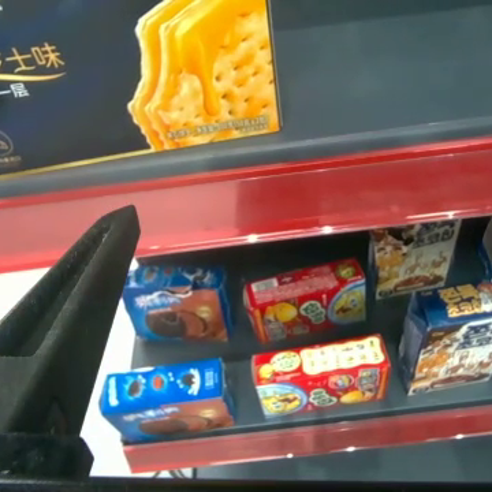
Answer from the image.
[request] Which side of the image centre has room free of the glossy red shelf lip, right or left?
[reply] left
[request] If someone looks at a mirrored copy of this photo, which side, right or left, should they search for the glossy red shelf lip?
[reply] left
